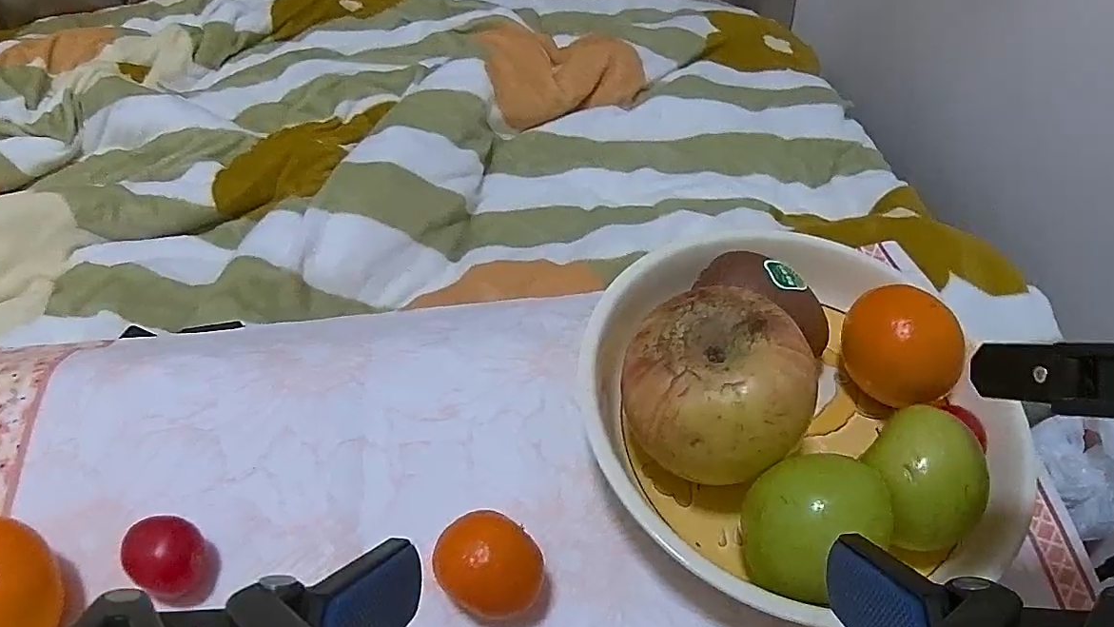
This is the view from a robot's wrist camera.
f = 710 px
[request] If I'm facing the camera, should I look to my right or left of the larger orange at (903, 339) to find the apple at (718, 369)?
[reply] right
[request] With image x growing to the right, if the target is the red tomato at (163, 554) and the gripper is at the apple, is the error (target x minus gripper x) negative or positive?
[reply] negative
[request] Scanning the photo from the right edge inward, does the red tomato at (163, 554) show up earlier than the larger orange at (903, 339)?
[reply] no
